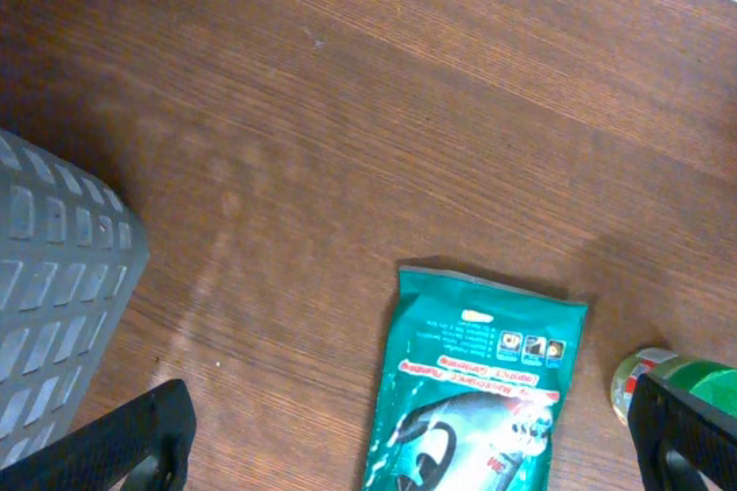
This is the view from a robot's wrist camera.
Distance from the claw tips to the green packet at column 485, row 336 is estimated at 224 millimetres.
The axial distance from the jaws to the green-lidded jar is 123 millimetres.
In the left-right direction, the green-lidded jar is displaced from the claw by 187 millimetres right.
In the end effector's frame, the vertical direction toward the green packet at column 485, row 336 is down.
